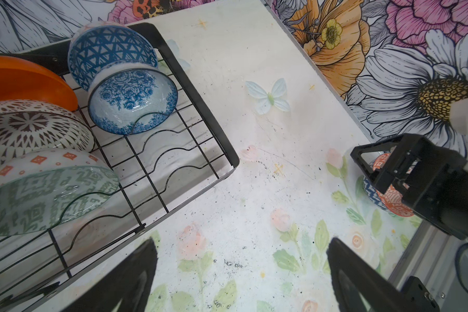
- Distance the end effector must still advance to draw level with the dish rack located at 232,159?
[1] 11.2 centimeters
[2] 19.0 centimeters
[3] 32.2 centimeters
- 2
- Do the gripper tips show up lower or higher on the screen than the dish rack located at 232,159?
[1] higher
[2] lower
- 2
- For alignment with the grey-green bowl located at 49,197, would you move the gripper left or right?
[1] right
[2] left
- 2
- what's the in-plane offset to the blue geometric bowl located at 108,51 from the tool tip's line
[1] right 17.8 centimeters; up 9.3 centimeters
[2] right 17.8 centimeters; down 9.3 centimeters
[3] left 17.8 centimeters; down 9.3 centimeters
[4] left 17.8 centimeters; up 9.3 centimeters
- 4
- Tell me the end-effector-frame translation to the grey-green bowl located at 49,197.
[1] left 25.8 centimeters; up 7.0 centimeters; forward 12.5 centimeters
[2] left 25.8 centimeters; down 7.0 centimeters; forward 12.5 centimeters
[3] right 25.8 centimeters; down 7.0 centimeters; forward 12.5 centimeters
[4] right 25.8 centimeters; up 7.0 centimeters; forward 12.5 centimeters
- 2
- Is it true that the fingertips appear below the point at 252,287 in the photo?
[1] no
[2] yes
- 1
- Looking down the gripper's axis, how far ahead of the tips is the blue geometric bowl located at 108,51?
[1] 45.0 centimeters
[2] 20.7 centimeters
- 2
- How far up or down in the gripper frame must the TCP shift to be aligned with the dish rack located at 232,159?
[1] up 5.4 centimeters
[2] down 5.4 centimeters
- 2
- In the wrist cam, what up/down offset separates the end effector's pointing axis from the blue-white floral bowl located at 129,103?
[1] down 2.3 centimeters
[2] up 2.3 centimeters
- 2
